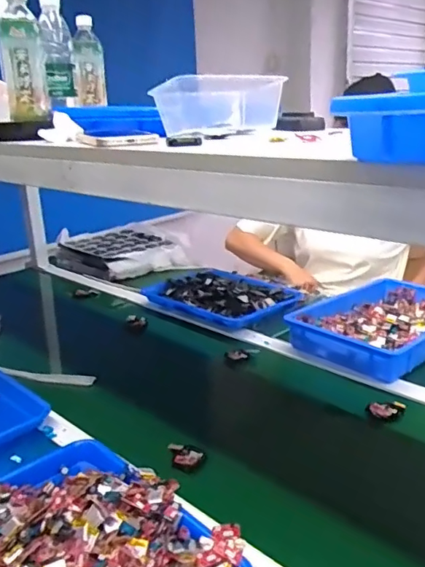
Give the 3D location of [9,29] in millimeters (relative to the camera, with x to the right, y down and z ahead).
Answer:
(-291, -365, 776)

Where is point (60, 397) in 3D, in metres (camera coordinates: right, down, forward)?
(-0.258, 0.194, 0.925)

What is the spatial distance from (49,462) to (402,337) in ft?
2.117

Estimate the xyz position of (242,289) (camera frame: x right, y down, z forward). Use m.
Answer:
(0.067, 0.014, 1.202)

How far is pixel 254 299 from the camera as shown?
1158 millimetres

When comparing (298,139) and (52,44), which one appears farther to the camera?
(52,44)

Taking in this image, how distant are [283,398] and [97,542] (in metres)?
0.591

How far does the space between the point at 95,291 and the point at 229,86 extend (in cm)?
80.8

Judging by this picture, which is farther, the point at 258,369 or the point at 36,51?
the point at 258,369

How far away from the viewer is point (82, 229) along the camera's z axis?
68.19 inches

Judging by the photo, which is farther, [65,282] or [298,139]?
[65,282]

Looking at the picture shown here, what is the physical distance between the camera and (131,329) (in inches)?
45.47

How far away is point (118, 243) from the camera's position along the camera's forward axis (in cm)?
156.9

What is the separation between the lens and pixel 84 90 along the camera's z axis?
1.030m

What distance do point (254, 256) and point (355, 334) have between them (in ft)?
1.721

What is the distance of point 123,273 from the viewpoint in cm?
141.5

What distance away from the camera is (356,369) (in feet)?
3.042

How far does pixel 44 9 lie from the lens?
2.781ft

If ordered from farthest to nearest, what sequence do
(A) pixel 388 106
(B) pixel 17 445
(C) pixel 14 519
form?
(B) pixel 17 445 > (C) pixel 14 519 > (A) pixel 388 106

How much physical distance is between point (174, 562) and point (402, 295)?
0.827m

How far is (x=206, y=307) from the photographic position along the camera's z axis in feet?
3.854

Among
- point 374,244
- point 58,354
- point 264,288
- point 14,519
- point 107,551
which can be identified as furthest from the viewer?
point 58,354

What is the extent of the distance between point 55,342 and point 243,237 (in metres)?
0.684
